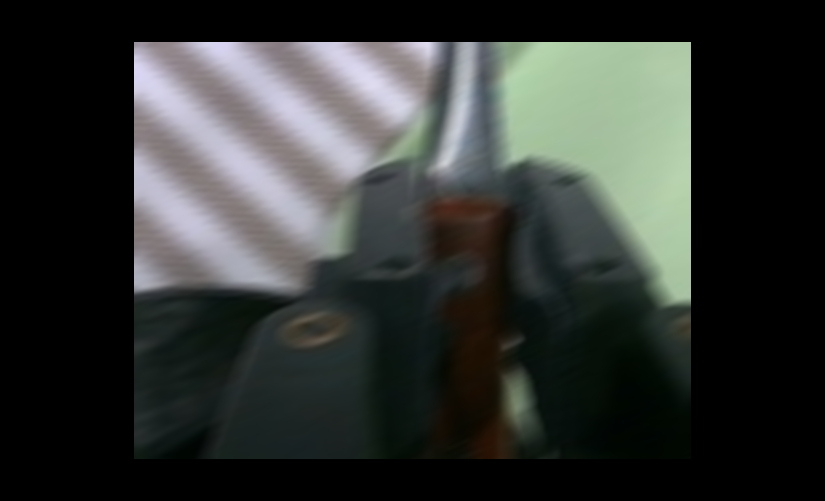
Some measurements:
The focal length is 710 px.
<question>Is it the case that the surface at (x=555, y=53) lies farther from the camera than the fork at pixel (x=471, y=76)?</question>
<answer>yes</answer>
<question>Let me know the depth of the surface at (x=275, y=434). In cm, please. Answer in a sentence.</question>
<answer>In this image, the depth of the surface at (x=275, y=434) is roughly 6.0 centimeters.</answer>
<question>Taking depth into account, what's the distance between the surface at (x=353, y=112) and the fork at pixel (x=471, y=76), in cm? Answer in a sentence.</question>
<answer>The surface at (x=353, y=112) and the fork at pixel (x=471, y=76) are 11.1 centimeters apart.</answer>
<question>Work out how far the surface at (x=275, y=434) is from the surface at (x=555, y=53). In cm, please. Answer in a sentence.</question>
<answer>The Euclidean distance from the surface at (x=275, y=434) to the surface at (x=555, y=53) measures 18.6 centimeters.</answer>
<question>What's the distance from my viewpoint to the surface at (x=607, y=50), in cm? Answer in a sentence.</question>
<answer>The camera sees the surface at (x=607, y=50) at a depth of 22.2 centimeters.</answer>
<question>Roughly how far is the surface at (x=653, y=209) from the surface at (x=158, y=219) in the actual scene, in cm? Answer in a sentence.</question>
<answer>The actual distance between the surface at (x=653, y=209) and the surface at (x=158, y=219) is close to 14.6 centimeters.</answer>
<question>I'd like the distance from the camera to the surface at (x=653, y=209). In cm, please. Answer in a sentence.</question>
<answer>The picture puts the surface at (x=653, y=209) at a depth of 21.3 centimeters.</answer>
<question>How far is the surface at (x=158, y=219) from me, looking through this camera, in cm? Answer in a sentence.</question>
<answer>The picture puts the surface at (x=158, y=219) at a depth of 20.4 centimeters.</answer>
